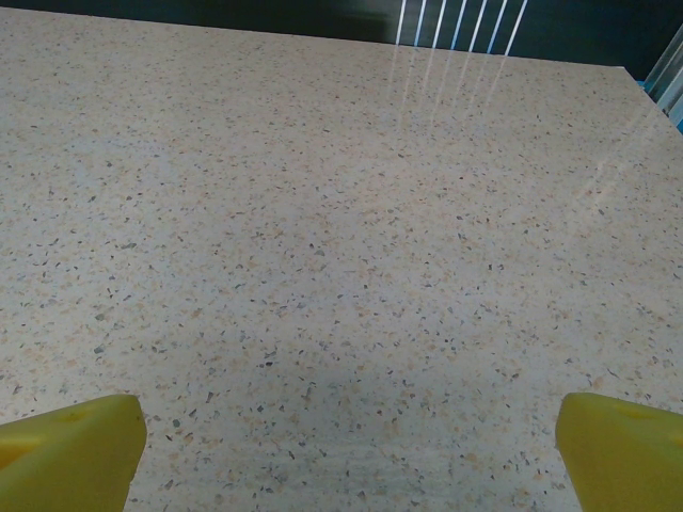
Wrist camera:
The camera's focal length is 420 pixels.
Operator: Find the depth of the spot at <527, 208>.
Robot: 26.9 cm or so.
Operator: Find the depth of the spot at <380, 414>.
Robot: 17.5 cm or so.
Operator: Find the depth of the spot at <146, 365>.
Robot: 18.0 cm or so.
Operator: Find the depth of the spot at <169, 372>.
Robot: 17.9 cm or so.
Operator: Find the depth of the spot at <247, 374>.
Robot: 18.1 cm or so.
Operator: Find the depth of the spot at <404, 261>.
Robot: 23.0 cm or so.
